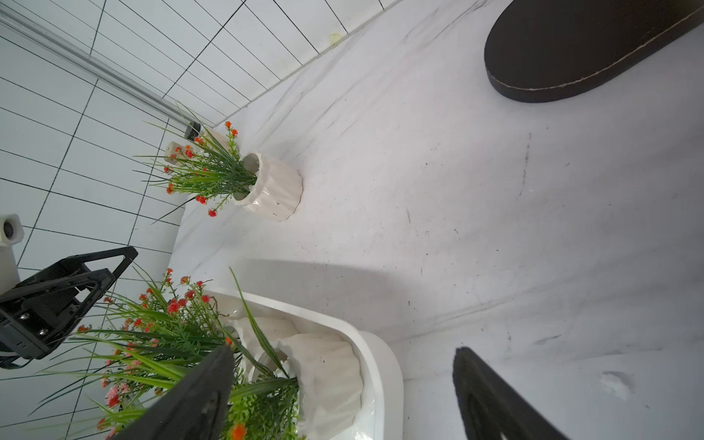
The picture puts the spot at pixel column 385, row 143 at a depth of 0.325 m.
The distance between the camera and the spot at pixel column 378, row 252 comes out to 0.286 m.
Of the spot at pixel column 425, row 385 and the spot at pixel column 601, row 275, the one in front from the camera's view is the spot at pixel column 601, row 275.
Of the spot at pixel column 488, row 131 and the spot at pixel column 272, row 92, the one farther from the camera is the spot at pixel column 272, row 92.
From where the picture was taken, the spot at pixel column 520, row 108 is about 0.232 m away.
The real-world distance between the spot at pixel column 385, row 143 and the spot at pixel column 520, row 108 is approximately 0.145 m.
